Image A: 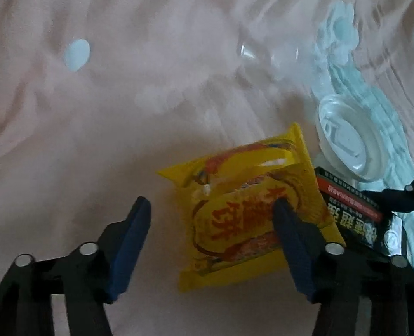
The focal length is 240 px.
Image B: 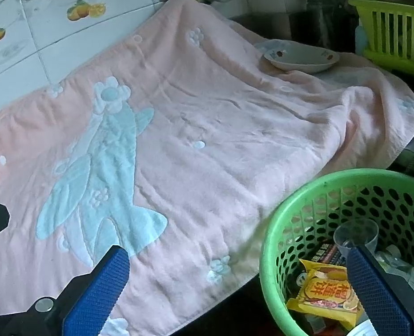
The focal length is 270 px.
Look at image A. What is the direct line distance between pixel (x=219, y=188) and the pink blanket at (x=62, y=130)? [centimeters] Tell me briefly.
The real-world distance between pixel (x=219, y=188) and the pink blanket at (x=62, y=130) is approximately 11.2 cm.

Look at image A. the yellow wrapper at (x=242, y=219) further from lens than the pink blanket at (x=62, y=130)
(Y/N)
N.

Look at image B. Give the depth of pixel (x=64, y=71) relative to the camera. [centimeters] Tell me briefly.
The range from the camera to pixel (x=64, y=71) is 58.5 cm.

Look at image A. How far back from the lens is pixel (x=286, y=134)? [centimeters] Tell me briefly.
Looking through the camera, pixel (x=286, y=134) is about 13.8 cm away.

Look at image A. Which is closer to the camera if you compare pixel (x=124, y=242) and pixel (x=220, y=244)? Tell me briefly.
Between pixel (x=220, y=244) and pixel (x=124, y=242), the nearer to the camera turns out to be pixel (x=124, y=242).

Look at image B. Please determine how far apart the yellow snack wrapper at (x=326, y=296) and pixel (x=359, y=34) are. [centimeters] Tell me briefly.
Between the yellow snack wrapper at (x=326, y=296) and pixel (x=359, y=34), the distance is 61.1 cm.

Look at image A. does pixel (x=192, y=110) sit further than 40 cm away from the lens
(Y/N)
N.

